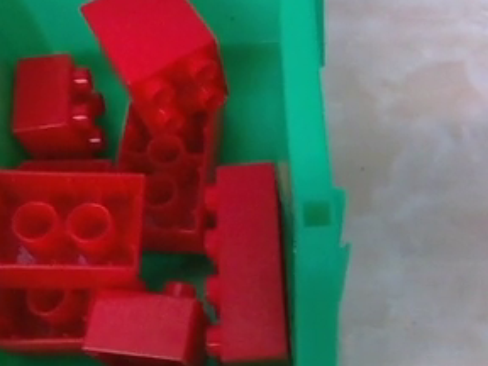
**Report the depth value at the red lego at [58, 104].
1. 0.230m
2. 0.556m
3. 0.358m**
1. 0.230m

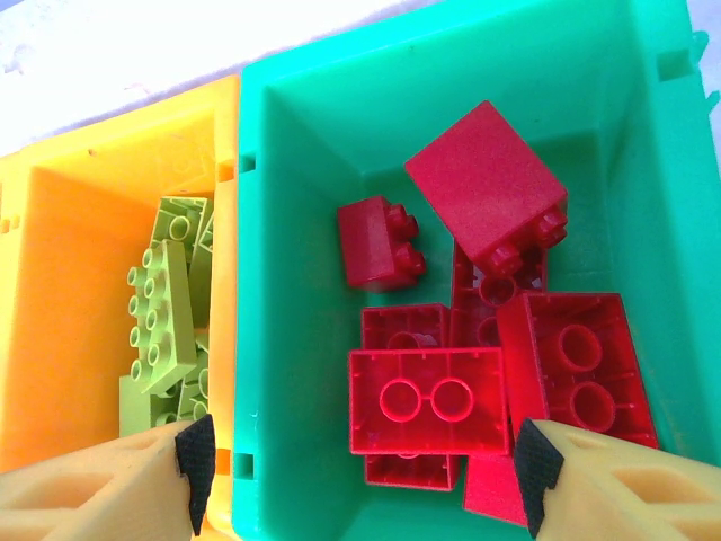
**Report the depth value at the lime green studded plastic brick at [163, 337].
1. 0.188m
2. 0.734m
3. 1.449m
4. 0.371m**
1. 0.188m

